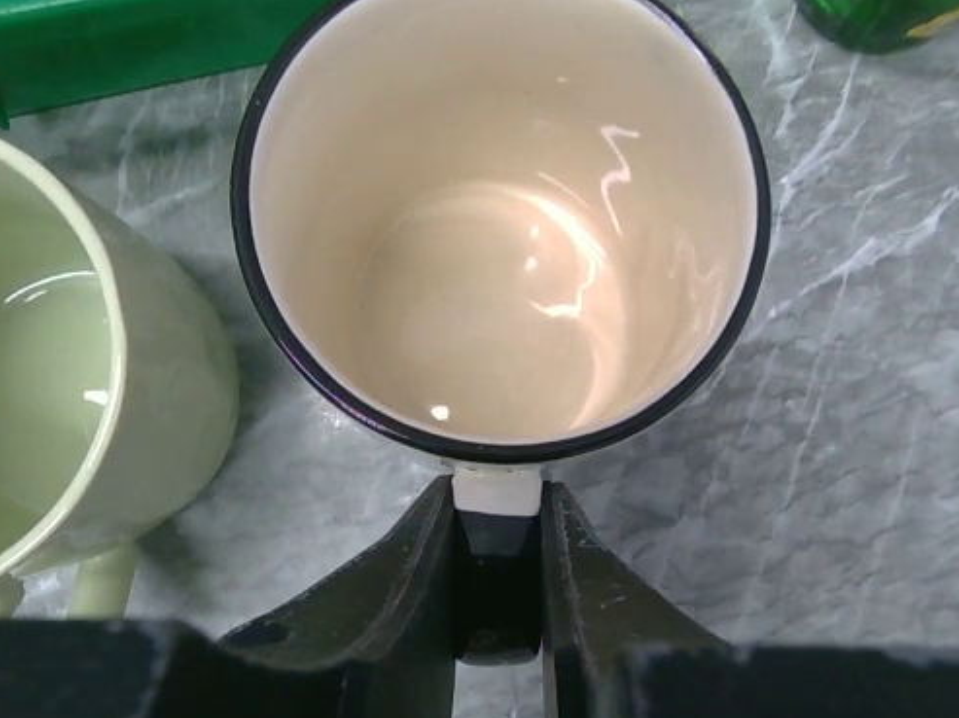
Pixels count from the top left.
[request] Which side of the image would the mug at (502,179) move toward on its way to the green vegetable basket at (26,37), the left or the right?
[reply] Left.
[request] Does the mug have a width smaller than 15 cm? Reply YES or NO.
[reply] YES.
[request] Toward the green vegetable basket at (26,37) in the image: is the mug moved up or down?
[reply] Up.
